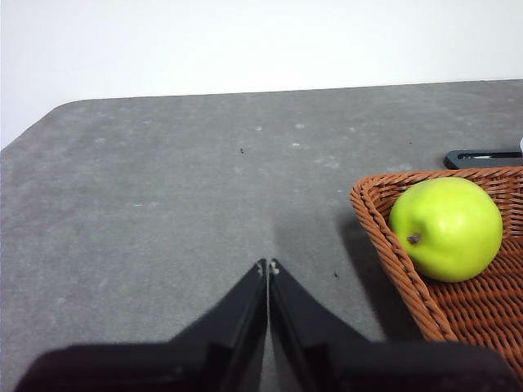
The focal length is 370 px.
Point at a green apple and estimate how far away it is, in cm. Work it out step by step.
Location: (446, 228)
Edges: (416, 183), (482, 270)
Apparent span = sqrt((482 - 416)^2 + (270 - 183)^2) = 109 px
Real span: about 7.3 cm
Depth = focal length * real span / apparent span = 370 * 7.3 / 109 = 24.8 cm
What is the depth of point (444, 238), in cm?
23.9
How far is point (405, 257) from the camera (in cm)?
22.4
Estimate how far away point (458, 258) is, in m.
0.241
